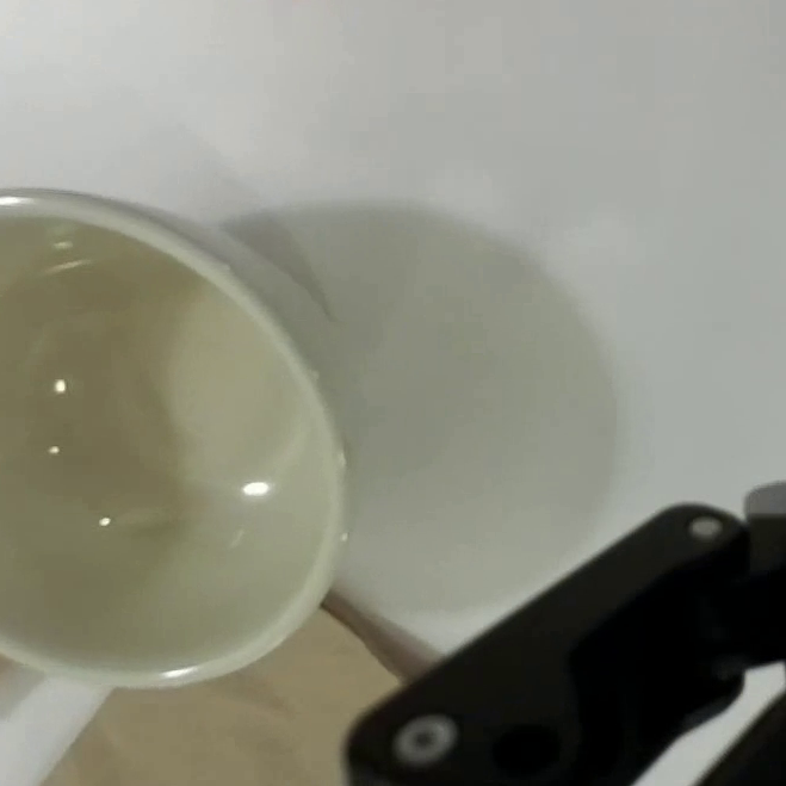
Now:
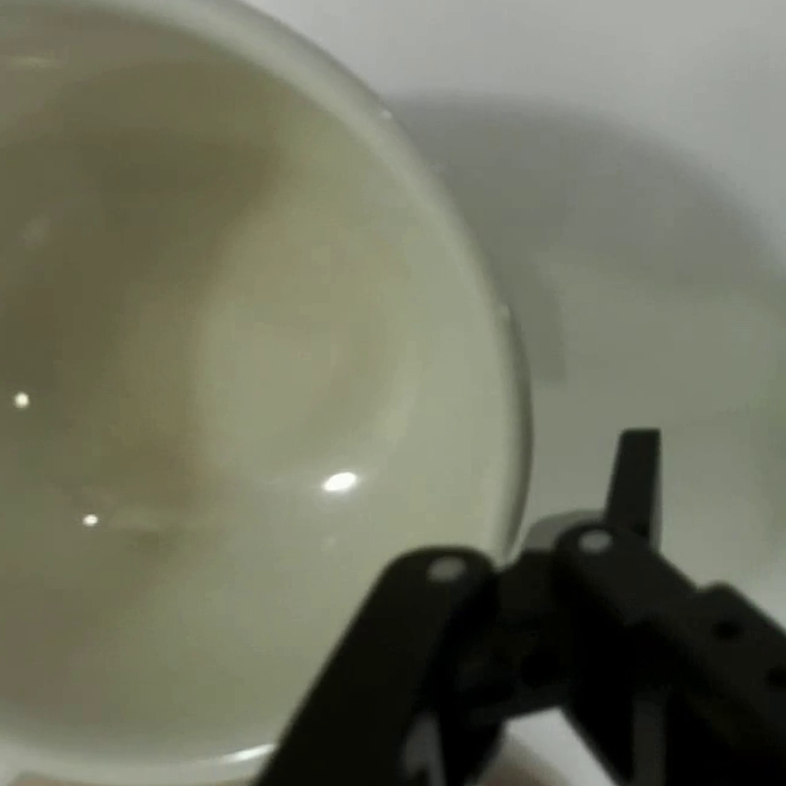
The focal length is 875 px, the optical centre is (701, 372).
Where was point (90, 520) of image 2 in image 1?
[104, 521]
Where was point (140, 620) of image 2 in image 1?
[142, 585]
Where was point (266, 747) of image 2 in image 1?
[220, 657]
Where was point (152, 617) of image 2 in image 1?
[150, 583]
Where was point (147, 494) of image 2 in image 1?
[144, 501]
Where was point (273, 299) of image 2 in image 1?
[206, 361]
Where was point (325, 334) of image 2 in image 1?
[244, 381]
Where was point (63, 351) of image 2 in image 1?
[73, 412]
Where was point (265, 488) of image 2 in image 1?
[223, 490]
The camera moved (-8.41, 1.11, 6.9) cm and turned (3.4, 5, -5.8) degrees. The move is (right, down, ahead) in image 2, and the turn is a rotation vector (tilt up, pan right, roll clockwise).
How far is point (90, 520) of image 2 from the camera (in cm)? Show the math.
In image 1: (104, 521)
Lens distortion: small
Corrected for the turn = (104, 521) rotated by (-3.4, -5, 5.8) degrees = (-39, 517)
Shift in x = -39 - 90 = -129 px
Pixels from centre = -39 - 701 = -740 px
Depth = (focal length * move right - pixels from centre * move ahead) / shift = (875 * (-8.41) - (-740) * 6.9) / (-129) = (-7358.75 - (-5106)) / (-129) = -2252.75 / (-129) = 17.5 cm
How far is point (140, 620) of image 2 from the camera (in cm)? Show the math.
In image 1: (142, 585)
Lens distortion: small
Corrected for the turn = (142, 585) rotated by (-3.4, -5, 5.8) degrees = (-5, 590)
Shift in x = -5 - 140 = -145 px
Pixels from centre = -5 - 701 = -706 px
Depth = (focal length * move right - pixels from centre * move ahead) / shift = (875 * (-8.41) - (-706) * 6.9) / (-145) = (-7358.75 - (-4871.4)) / (-145) = -2487.35 / (-145) = 17.2 cm
